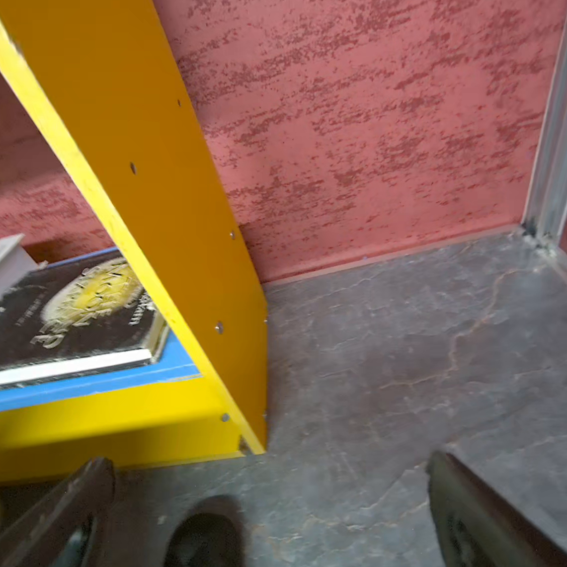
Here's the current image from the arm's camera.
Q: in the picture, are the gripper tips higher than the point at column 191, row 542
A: Yes.
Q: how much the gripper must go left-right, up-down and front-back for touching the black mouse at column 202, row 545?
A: Left by 50 millimeters, then down by 197 millimeters, then forward by 84 millimeters.
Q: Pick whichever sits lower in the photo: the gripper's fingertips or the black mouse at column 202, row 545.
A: The black mouse at column 202, row 545.
